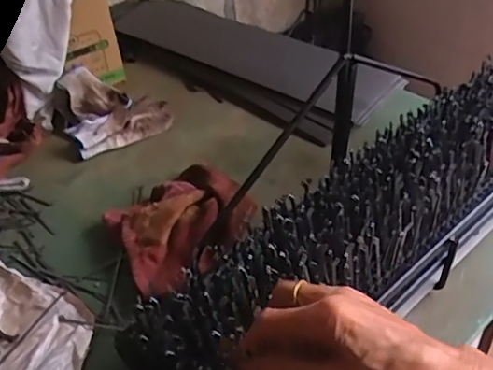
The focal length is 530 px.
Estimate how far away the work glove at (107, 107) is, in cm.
90.8
